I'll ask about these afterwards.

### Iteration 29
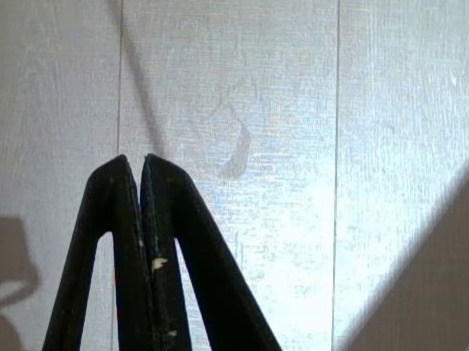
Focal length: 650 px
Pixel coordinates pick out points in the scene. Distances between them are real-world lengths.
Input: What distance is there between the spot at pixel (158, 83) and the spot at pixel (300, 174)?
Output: Estimated: 6.2 inches.
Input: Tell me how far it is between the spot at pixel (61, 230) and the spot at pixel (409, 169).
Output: I'd say 13.0 inches.

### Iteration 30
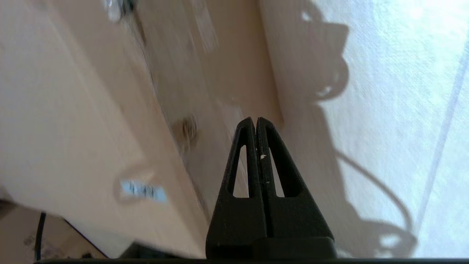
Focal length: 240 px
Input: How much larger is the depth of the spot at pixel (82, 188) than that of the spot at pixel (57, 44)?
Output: 2.6 inches.
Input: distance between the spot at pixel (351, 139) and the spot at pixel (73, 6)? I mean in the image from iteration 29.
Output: About 11.3 inches.

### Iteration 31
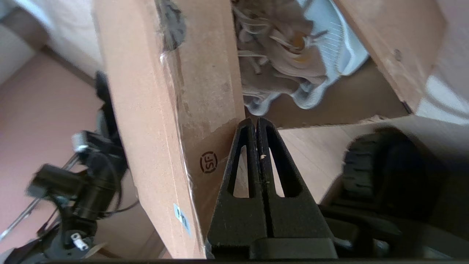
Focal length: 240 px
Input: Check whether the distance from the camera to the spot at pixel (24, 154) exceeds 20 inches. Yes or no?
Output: yes
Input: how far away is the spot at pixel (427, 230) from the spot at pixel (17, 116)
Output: I get 62.3 inches.
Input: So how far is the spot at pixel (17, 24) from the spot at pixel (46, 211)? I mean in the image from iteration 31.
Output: It's about 33.9 inches.
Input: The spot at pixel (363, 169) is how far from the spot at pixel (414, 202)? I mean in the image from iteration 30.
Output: I'd say 2.8 inches.
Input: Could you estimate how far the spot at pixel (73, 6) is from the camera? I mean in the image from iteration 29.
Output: Somewhere near 23.3 inches.
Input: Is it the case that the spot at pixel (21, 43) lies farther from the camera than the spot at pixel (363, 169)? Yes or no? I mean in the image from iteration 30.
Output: no
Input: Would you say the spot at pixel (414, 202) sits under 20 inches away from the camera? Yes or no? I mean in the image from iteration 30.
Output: yes
